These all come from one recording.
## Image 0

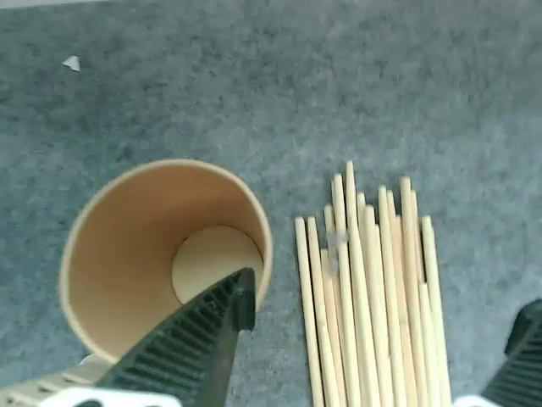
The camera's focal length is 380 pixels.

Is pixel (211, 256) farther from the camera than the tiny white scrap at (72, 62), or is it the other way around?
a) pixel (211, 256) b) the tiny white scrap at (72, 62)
b
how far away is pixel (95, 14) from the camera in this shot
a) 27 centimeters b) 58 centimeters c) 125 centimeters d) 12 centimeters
a
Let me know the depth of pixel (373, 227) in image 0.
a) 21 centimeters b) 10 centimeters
a
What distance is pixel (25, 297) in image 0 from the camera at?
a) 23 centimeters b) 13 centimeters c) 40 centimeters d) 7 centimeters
a
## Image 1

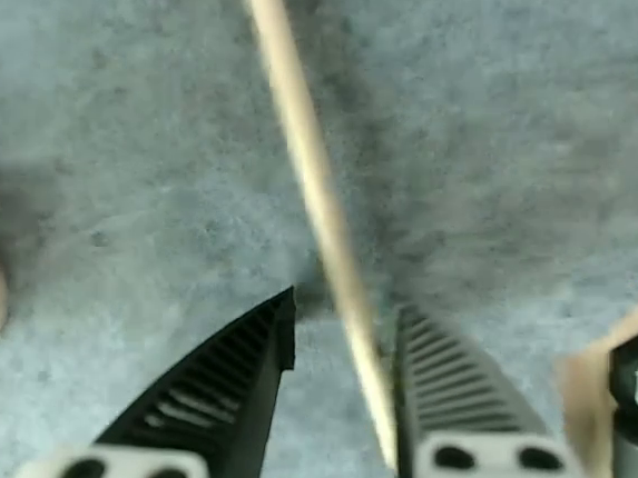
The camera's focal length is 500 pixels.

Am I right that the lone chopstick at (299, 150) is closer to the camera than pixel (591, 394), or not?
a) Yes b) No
a
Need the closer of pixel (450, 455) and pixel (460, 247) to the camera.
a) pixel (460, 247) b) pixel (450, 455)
b
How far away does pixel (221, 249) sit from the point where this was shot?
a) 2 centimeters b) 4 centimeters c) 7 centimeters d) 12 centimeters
d
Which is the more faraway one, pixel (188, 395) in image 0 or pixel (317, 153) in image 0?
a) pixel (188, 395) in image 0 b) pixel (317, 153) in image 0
b
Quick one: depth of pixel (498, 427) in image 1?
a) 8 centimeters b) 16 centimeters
a
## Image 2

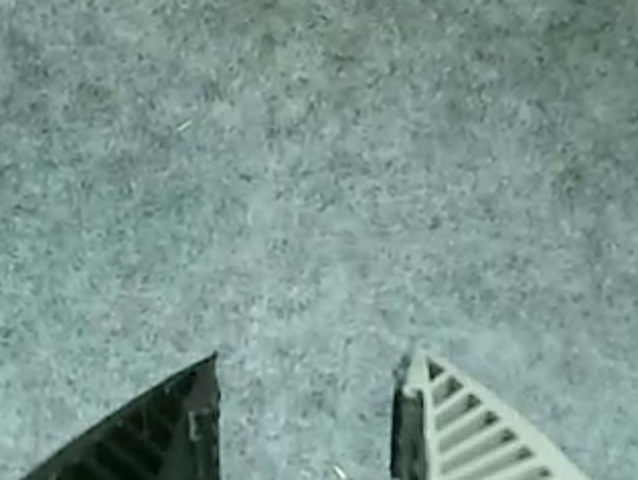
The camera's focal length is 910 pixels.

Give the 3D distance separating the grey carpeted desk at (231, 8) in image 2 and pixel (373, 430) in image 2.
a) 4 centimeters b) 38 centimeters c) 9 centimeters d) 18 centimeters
c
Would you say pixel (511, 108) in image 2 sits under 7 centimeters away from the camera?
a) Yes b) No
b
